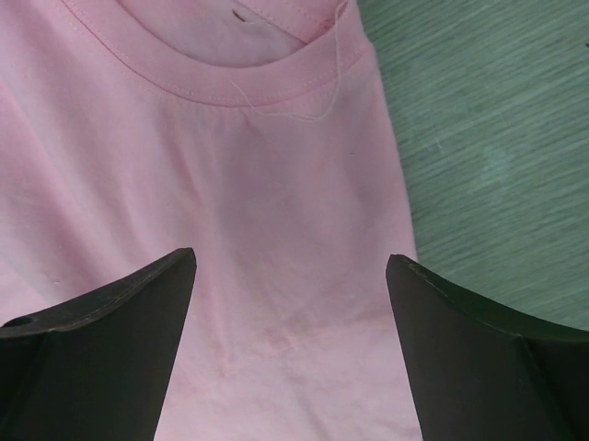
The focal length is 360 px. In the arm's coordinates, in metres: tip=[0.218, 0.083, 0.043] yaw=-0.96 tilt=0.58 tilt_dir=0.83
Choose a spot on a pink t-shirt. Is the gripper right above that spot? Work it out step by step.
Pink t-shirt: pixel (156, 137)
Where the gripper would land: (299, 238)
Gap right in the image ≈ -0.068 m
Gap up in the image ≈ 0.048 m
Image right, in the arm's axes = (cos(yaw), sin(yaw)) = (cos(-0.96), sin(-0.96)) = (0.574, -0.819)
Image up, in the arm's axes = (-sin(yaw), cos(yaw)) = (0.819, 0.574)
Move = gap right · image right + gap up · image up = -0.068 · (0.574, -0.819) + 0.048 · (0.819, 0.574) = (0.000, 0.083) m
Target = tip + move = (0.218, 0.083) + (0.000, 0.083) = (0.218, 0.166) m
Distance to move = √(0.000² + 0.083²) = 0.083 m
Lined up (within 0.02 m)? 0.083 ≥ 0.02, so no
